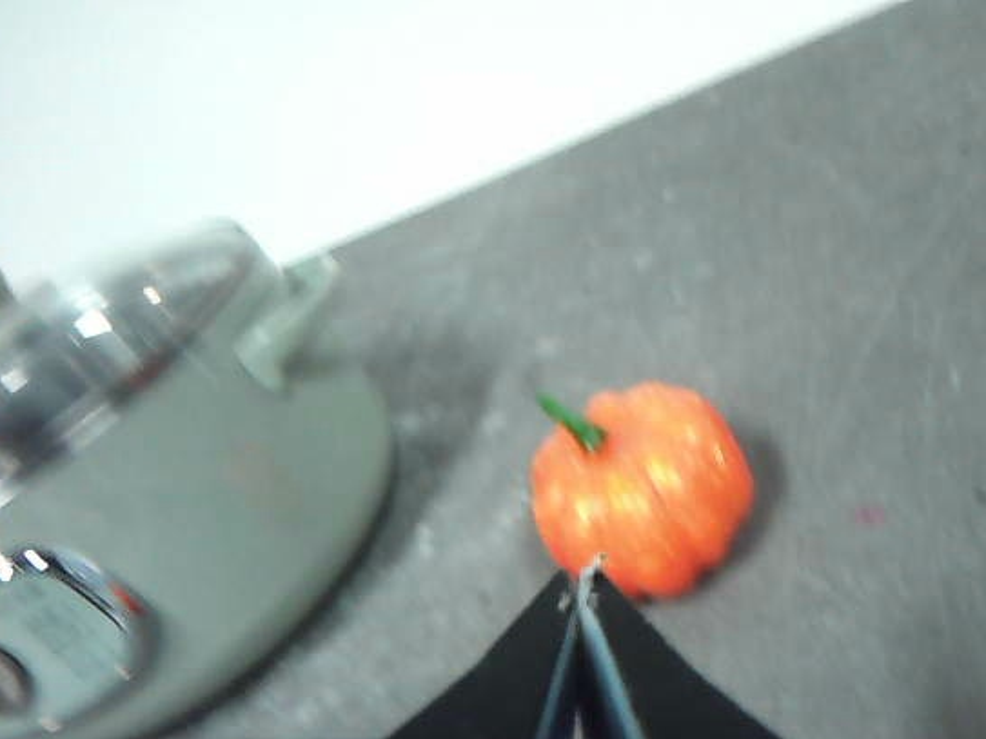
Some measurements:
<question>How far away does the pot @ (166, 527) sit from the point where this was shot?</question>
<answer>313 millimeters.</answer>
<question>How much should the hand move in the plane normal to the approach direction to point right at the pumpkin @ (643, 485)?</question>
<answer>Right by 23 millimeters / down by 46 millimeters.</answer>
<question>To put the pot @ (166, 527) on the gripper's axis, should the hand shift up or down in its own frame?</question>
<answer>Down.</answer>
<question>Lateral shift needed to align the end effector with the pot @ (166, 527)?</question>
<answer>Left by 156 millimeters.</answer>
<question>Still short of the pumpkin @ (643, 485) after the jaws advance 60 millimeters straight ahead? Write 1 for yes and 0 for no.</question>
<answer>1</answer>
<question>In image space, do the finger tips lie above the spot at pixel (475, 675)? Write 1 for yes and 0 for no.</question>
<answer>1.</answer>
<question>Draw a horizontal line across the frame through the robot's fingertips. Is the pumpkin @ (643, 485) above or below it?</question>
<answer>Above.</answer>
